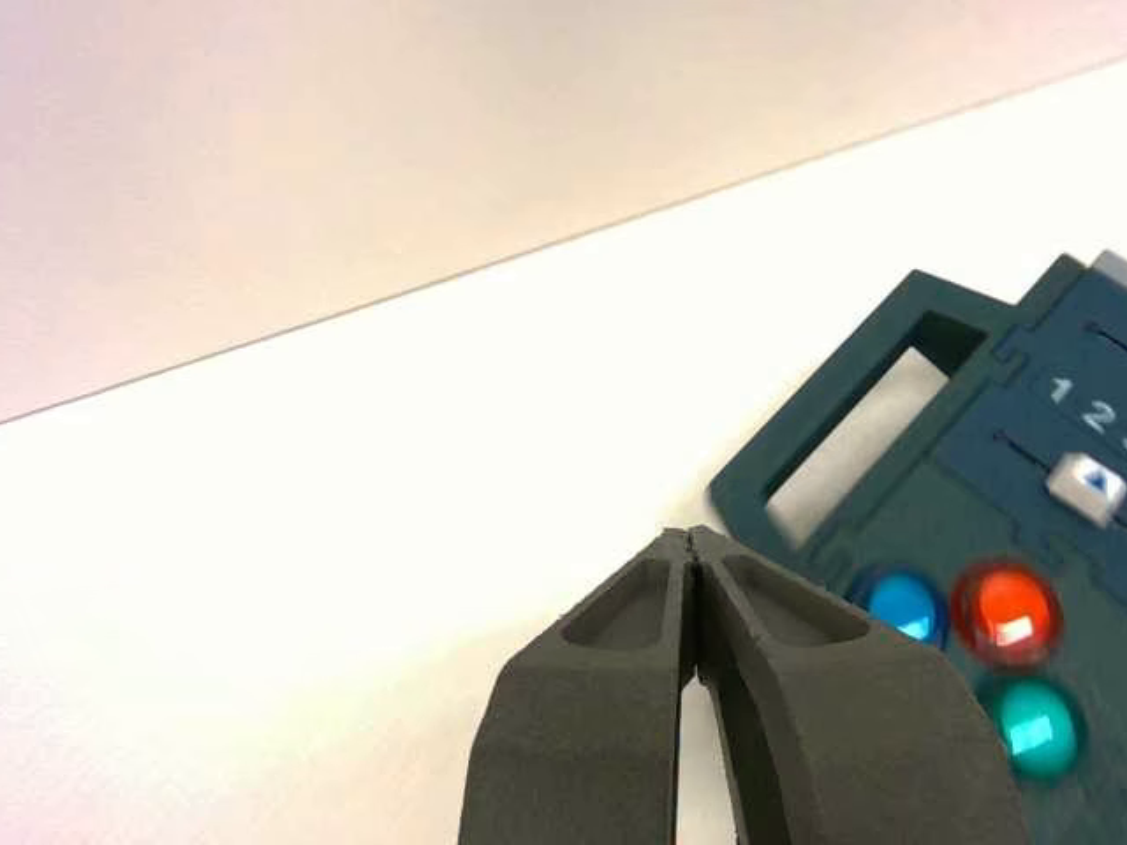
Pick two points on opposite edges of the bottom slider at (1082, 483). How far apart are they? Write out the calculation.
Actual span ≈ 2.4 cm
Edge pixels: (1057, 467), (1118, 508)
Span in pixels = √((1118 − 1057)² + (508 − 467)²) = 73 px
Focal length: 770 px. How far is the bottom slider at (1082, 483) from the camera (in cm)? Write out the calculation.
Depth = focal length × actual span / span in pixels = 770 × 2.4 / 73 = 25.3 cm
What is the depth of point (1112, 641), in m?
0.245
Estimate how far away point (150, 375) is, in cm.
43.9
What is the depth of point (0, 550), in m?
0.406
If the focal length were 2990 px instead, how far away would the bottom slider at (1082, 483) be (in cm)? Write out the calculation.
Depth = focal length × actual span / span in pixels = 2990 × 2.4 / 73 = 98.3 cm
